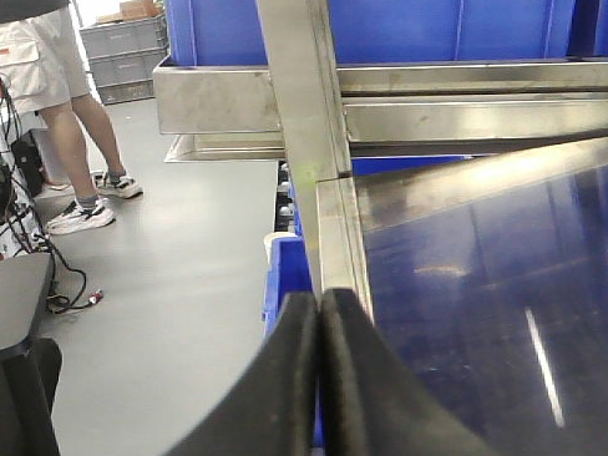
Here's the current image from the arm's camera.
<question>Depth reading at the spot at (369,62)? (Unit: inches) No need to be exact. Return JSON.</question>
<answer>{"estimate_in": 26}</answer>
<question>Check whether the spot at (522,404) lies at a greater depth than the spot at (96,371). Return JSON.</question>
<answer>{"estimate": false}</answer>
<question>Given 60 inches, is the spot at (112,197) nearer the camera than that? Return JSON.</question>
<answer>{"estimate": false}</answer>
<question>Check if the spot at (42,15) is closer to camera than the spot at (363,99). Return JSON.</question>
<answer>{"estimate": false}</answer>
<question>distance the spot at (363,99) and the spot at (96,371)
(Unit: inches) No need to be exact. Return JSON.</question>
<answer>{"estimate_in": 55}</answer>
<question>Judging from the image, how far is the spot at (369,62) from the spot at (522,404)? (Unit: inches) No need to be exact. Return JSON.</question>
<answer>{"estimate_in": 18}</answer>
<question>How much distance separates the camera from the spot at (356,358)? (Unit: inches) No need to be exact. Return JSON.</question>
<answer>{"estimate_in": 4}</answer>
